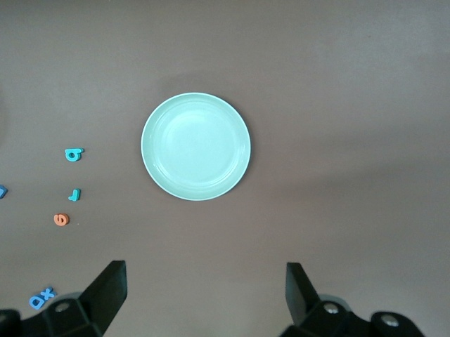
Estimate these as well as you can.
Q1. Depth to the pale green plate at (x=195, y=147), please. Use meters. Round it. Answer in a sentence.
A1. The z-distance from the camera to the pale green plate at (x=195, y=147) is 0.51 meters.

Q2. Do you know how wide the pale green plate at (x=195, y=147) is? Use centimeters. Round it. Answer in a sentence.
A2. The pale green plate at (x=195, y=147) measures 20 centimeters across.

